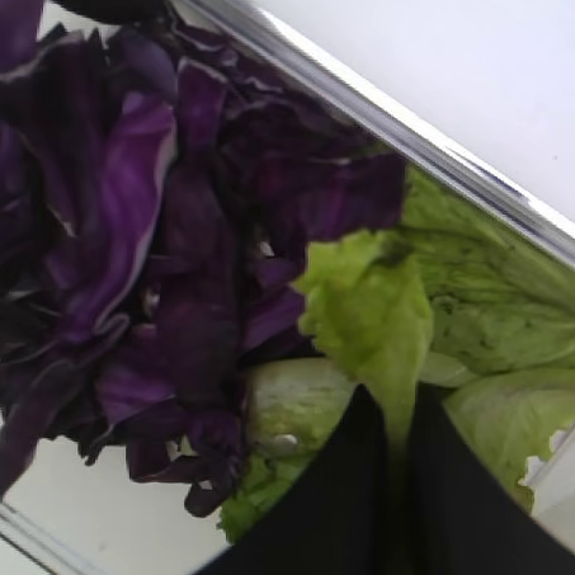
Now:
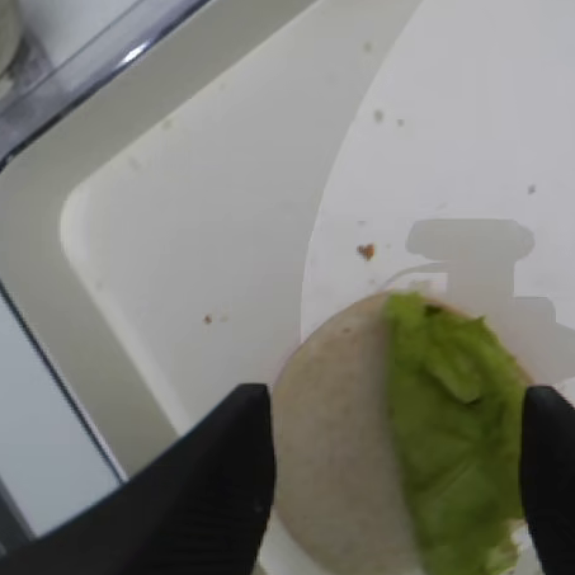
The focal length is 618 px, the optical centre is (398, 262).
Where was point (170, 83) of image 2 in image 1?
out of view
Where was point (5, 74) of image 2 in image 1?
out of view
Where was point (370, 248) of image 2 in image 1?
out of view
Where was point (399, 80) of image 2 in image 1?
out of view
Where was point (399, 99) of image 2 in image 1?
out of view
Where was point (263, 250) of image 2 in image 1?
out of view
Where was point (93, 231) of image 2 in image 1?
out of view
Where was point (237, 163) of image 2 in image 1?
out of view
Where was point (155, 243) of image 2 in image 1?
out of view
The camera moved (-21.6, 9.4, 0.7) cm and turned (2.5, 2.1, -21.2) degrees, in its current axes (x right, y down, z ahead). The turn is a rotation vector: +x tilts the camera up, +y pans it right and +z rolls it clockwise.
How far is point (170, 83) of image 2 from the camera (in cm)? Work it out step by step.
Match in image 1: out of view, so can't triangulate
Depth by eye ≈ 20.5 cm
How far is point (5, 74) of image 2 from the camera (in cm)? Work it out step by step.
Match in image 1: out of view, so can't triangulate
Depth by eye ≈ 21.0 cm
